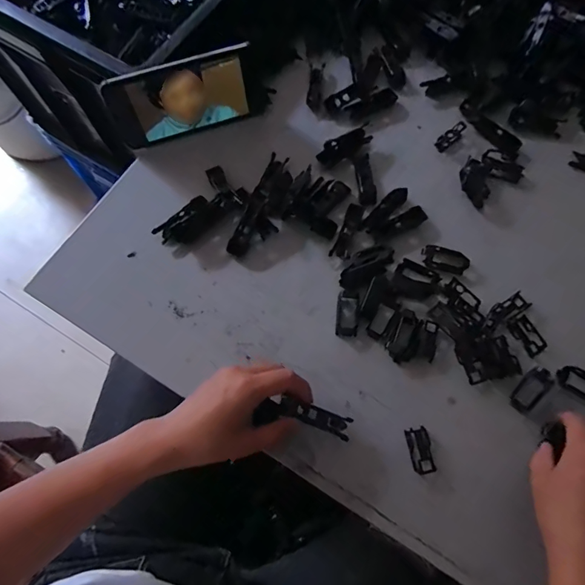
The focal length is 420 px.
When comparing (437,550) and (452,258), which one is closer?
(437,550)

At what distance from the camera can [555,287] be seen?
44.3 centimetres

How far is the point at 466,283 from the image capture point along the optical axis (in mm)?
438

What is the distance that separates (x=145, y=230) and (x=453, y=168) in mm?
361

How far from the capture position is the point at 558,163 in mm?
491

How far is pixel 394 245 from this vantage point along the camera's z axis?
0.455 meters

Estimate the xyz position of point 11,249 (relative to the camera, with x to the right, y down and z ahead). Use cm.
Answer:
(-75.5, -11.5, 112.6)

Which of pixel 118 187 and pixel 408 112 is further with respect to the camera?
pixel 408 112

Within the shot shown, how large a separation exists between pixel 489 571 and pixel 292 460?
0.633ft

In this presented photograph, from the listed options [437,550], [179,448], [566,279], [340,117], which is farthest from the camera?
[340,117]

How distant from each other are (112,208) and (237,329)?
196mm

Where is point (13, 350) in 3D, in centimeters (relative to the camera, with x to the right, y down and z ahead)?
(-65.5, 13.7, 98.3)

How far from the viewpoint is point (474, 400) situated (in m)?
0.409

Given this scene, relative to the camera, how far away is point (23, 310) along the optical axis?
1008mm

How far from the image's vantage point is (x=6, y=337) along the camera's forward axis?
0.987m

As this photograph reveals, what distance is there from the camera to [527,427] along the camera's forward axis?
39.8 centimetres

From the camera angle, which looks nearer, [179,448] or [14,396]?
[179,448]

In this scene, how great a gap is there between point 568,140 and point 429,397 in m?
0.362

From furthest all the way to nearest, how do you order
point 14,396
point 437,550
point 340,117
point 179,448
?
point 14,396 > point 340,117 > point 437,550 > point 179,448

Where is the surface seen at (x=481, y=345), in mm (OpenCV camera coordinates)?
(189, 53, 418)

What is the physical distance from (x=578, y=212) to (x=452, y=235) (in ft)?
0.489

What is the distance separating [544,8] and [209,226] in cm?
49.0

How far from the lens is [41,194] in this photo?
117.8 cm
